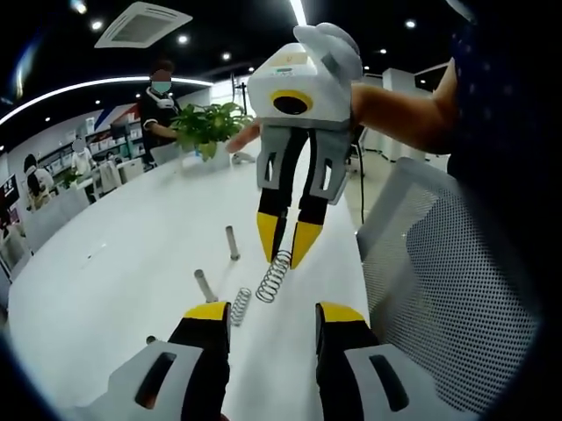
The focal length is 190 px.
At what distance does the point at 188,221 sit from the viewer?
0.40m

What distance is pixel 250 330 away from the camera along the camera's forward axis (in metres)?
0.18

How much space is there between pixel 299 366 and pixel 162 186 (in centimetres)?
78.5

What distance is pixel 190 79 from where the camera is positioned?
141.21 inches

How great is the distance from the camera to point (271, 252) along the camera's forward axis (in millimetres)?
167

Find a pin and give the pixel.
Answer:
(204,286)

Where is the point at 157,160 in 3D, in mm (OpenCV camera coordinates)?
(-917, -427, 1148)

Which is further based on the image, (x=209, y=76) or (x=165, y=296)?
(x=209, y=76)

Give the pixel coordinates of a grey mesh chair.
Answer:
(439,263)

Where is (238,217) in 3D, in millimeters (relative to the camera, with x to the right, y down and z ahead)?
(-88, 2, 402)

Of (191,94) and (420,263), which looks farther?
(191,94)

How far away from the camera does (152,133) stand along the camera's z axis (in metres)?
1.00

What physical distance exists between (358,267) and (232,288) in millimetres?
186

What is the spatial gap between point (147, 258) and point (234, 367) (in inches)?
10.37

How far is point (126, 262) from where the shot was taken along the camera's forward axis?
0.889 ft

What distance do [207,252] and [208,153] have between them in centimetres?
55.6

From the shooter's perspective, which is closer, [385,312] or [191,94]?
[385,312]

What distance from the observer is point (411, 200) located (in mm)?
218

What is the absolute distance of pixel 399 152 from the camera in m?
3.38
